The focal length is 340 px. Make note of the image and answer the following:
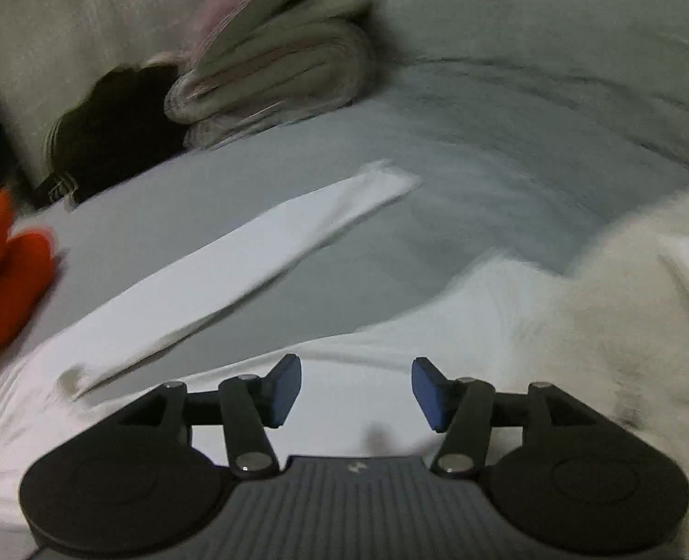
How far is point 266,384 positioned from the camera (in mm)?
100

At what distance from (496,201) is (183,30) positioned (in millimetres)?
2295

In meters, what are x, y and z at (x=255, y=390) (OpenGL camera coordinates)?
(-0.027, -0.033, -0.096)

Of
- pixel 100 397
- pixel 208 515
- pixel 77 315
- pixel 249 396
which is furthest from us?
pixel 77 315

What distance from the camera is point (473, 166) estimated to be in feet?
1.295

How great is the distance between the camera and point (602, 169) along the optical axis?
0.274m

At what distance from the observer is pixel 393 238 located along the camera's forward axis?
0.321m

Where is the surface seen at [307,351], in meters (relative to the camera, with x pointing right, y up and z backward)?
(-0.026, -0.051, -0.238)

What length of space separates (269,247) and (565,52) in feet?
1.425

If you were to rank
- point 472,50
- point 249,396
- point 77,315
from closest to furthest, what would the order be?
point 249,396
point 77,315
point 472,50

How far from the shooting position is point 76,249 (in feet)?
1.722

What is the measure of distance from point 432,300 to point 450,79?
0.475 metres

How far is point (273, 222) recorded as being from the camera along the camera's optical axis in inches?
15.26

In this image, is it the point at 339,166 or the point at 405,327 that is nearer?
the point at 405,327

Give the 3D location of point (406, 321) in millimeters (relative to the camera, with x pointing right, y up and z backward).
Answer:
(45, -30, -243)

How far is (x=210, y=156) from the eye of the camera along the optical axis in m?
0.702

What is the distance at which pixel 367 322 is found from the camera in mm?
249

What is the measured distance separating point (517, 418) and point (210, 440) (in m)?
0.182

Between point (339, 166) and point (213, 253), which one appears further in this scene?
point (339, 166)

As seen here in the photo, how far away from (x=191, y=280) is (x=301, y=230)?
132mm

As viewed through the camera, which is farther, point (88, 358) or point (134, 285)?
point (134, 285)

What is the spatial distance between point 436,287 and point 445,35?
1.715ft

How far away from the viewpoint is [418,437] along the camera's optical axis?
177mm
